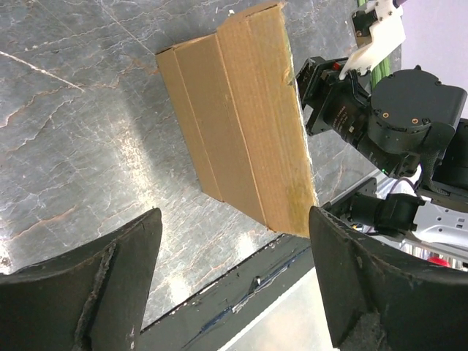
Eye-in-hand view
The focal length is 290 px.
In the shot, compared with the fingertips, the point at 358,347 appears lower.
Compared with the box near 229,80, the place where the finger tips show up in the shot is lower.
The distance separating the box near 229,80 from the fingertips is 4.6 in.
